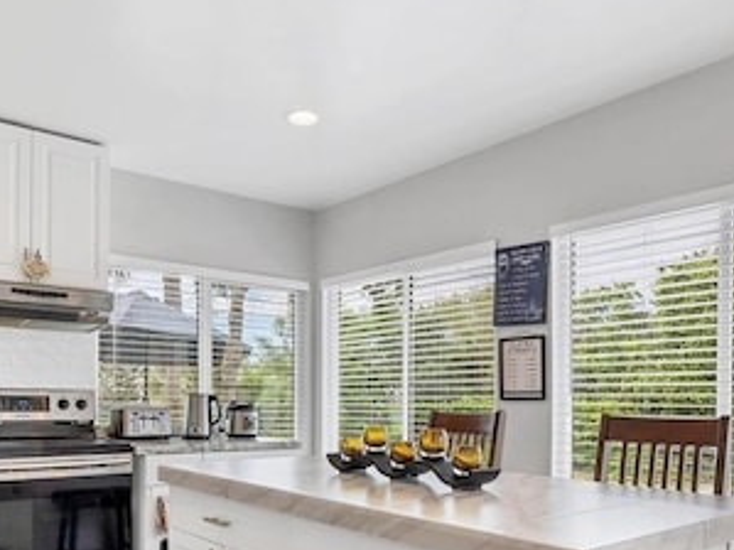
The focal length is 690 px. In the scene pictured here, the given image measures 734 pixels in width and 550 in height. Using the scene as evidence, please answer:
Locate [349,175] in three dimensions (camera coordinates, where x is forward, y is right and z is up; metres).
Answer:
(4.46, -0.13, 0.60)

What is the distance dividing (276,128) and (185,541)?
2.24m

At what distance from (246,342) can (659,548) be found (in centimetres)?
374

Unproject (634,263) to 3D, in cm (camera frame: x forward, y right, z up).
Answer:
(328, 122, 3)

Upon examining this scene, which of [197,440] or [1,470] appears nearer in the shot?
[1,470]

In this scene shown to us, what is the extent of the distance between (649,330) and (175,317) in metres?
2.77

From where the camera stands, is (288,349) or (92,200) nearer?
(92,200)

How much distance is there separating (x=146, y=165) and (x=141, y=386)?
134 centimetres

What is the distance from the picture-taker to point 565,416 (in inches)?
135

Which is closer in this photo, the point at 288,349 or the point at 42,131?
the point at 42,131

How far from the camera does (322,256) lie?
5.13 m

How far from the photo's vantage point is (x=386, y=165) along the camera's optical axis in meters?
4.29

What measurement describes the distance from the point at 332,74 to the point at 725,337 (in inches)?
77.7

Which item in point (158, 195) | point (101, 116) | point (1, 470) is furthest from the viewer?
point (158, 195)

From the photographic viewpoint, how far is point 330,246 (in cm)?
507

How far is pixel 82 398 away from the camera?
3.78 metres

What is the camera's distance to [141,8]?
2574mm

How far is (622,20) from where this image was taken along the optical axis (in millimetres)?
2735

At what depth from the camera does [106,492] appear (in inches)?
127

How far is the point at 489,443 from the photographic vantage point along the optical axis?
269 cm

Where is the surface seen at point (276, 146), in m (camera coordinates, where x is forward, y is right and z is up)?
(3.94, -0.52, 0.69)

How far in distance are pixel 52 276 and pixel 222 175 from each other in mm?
1330

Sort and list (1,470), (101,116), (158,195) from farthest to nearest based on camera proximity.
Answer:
(158,195) > (101,116) > (1,470)
